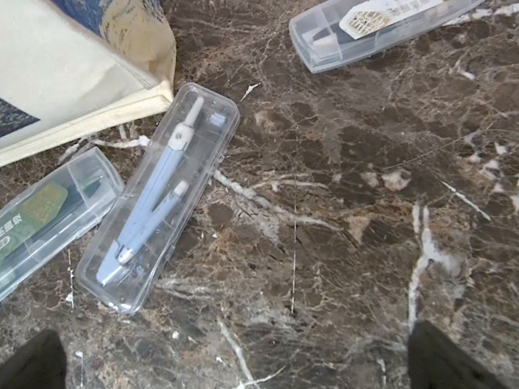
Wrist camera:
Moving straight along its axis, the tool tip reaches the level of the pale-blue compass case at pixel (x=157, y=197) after 12.5 centimeters.
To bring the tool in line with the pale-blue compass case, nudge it left.
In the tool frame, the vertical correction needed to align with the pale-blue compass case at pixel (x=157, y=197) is 4.1 centimeters down.
